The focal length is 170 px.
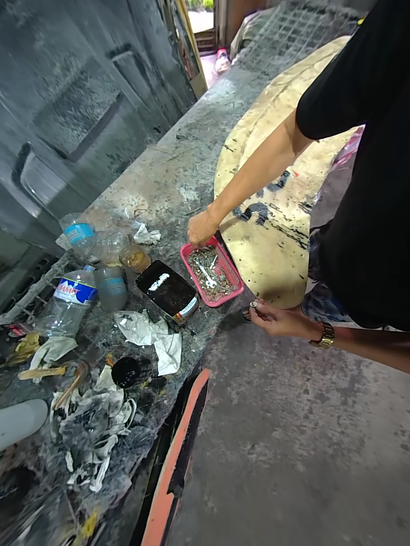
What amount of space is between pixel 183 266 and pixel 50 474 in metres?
0.669

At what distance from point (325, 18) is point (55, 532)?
221.8 cm

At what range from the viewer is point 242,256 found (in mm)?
496

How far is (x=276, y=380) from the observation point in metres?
1.163

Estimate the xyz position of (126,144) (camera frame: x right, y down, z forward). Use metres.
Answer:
(-0.570, -0.930, 1.251)

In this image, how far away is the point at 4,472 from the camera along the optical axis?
45.3cm

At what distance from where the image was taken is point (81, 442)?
0.433 metres

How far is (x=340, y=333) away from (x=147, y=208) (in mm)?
715

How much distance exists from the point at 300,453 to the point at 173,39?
306.8cm

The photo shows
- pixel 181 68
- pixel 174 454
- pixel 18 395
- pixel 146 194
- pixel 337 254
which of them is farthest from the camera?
pixel 181 68

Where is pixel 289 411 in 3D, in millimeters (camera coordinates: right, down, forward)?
(548, 898, 1124)

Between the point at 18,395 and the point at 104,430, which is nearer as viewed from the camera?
the point at 104,430

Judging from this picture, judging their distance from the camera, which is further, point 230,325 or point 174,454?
point 230,325

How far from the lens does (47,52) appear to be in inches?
32.67

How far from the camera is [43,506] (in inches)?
15.90

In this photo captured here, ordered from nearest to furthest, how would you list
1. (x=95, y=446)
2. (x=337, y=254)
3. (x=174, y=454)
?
(x=337, y=254), (x=95, y=446), (x=174, y=454)

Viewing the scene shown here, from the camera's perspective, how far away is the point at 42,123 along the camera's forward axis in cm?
88.4

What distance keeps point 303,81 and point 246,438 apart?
1.835 meters

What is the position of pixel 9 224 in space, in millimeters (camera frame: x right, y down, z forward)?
(-940, -235, 834)

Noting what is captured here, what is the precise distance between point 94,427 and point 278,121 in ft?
3.584

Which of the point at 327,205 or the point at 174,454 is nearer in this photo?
the point at 174,454

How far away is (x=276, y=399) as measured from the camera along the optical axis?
114.8 centimetres

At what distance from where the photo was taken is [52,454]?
44.6 cm
